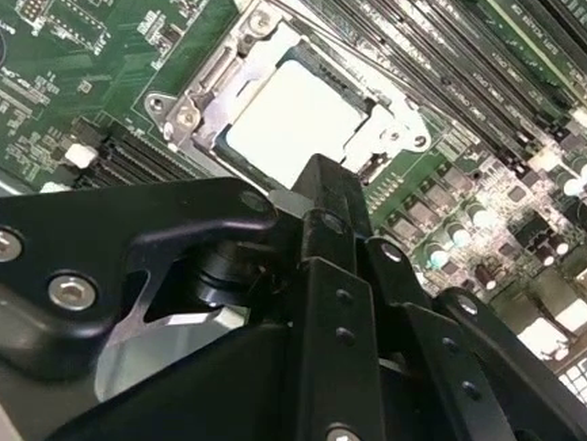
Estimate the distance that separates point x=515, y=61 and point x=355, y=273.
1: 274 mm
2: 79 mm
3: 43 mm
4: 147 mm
4

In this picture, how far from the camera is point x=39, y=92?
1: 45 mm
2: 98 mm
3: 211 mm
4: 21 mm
3

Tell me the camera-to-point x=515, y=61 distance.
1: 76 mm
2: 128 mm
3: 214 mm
3

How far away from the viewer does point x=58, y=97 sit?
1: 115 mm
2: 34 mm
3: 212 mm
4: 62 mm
3

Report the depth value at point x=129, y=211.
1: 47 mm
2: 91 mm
2

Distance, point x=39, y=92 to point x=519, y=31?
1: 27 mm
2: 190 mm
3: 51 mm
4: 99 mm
2

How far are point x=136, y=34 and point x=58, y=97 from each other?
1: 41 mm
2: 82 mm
1

